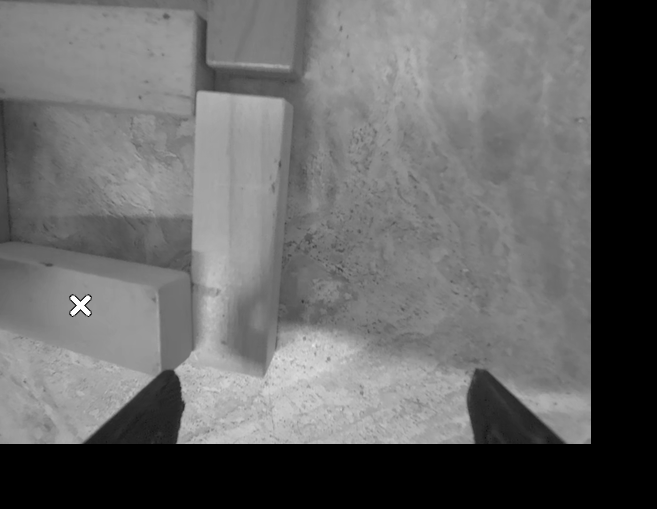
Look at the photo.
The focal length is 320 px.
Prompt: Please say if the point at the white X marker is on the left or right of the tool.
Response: left

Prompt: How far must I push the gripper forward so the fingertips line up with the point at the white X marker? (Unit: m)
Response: 0.023

